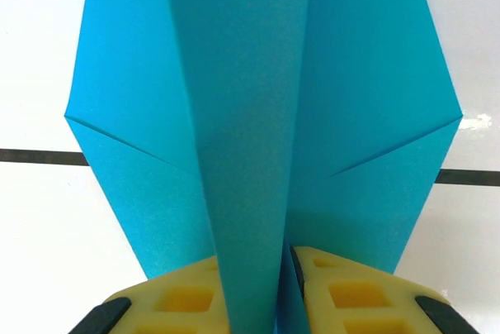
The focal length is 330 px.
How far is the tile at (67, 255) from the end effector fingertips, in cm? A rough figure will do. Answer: ~6 cm.
